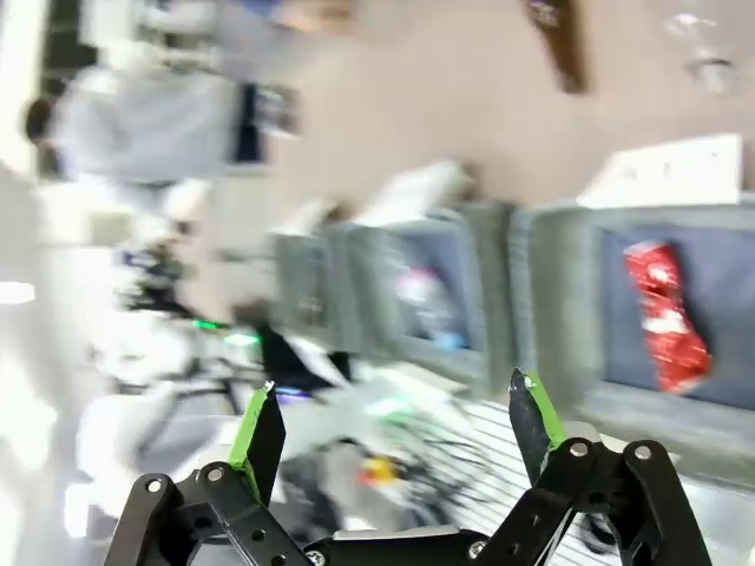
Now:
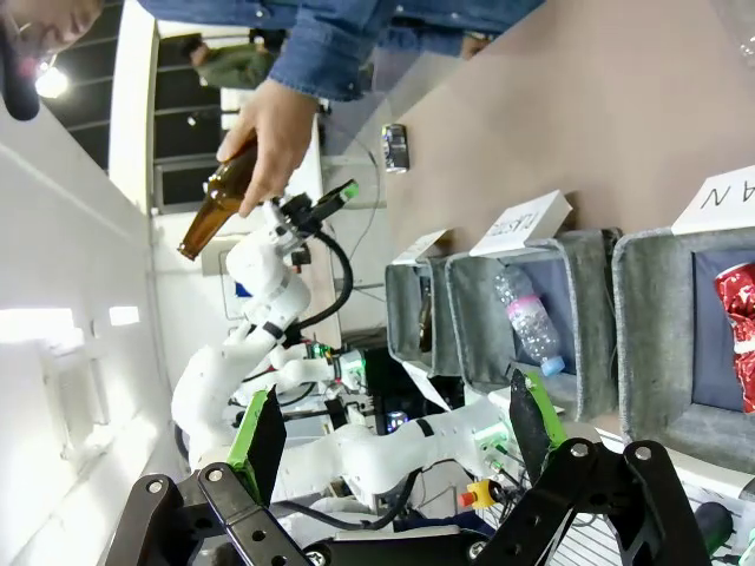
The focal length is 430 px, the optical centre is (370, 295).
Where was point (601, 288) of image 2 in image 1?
[502, 262]
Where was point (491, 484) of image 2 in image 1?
[391, 460]
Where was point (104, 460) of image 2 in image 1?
[5, 450]
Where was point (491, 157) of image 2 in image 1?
[390, 127]
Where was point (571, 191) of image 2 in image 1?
[473, 164]
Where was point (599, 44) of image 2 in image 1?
[516, 17]
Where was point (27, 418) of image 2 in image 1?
out of view
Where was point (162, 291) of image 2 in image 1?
[52, 267]
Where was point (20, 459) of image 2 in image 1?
out of view
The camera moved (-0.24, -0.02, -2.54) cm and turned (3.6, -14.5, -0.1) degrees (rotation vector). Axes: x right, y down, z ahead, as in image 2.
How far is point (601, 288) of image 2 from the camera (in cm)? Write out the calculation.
Match in image 1: (502, 262)
Lens distortion: too large to triangulate
Depth ≈ 40.6 cm
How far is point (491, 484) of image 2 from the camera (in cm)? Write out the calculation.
Match in image 1: (391, 460)
Lens distortion: too large to triangulate
Depth ≈ 90.6 cm
